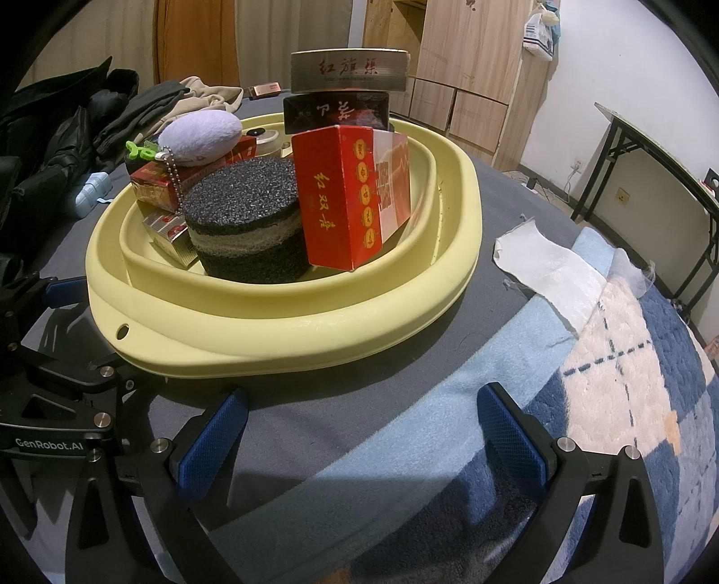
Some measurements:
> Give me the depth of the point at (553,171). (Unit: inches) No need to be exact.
I'd say 50 in.
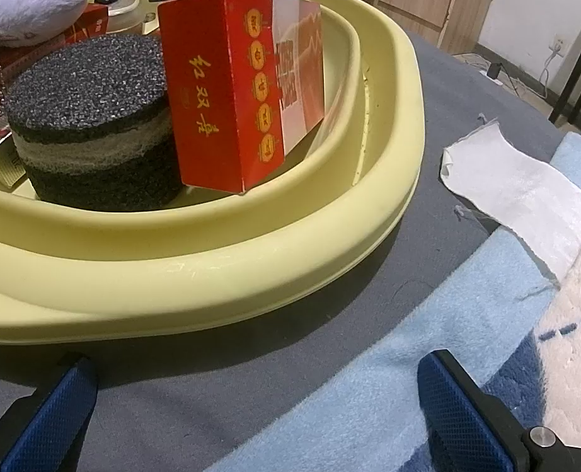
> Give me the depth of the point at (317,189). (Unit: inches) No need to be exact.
I'd say 4 in.
